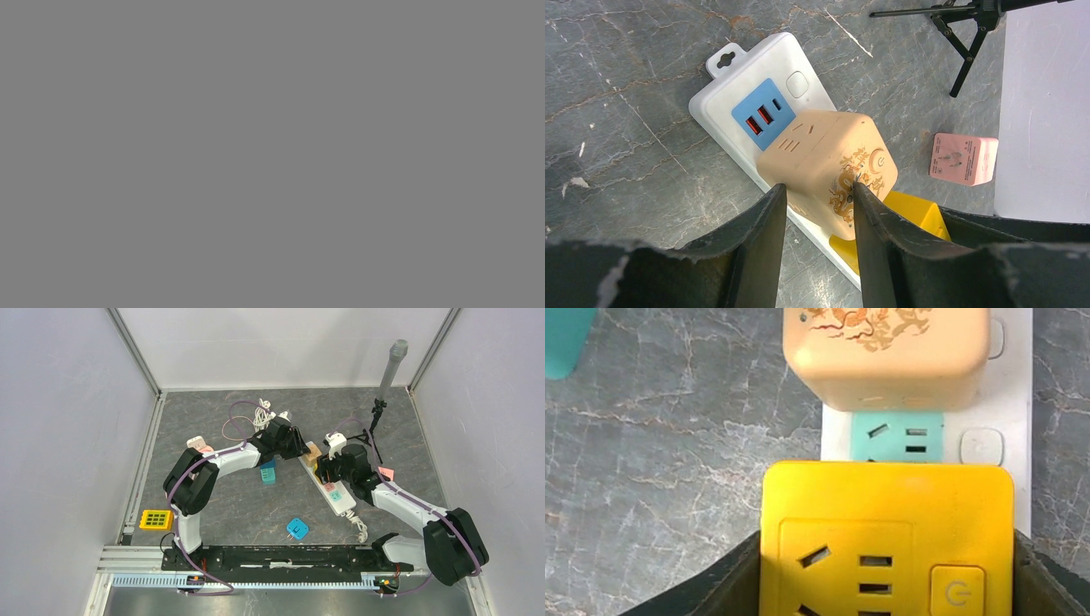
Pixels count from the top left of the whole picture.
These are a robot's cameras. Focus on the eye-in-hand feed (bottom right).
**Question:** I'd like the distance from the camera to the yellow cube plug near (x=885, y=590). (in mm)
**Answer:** The depth is 121 millimetres.

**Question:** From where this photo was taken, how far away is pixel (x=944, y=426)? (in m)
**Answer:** About 0.192 metres from the camera.

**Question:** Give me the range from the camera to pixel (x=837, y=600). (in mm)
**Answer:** 121 millimetres from the camera.

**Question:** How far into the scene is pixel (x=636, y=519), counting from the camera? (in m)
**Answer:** Pixel (x=636, y=519) sits about 0.248 metres away.

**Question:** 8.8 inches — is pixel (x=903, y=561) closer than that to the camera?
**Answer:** Yes

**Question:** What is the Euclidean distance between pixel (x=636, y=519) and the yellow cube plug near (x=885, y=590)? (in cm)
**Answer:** Best guess: 15.8 centimetres.

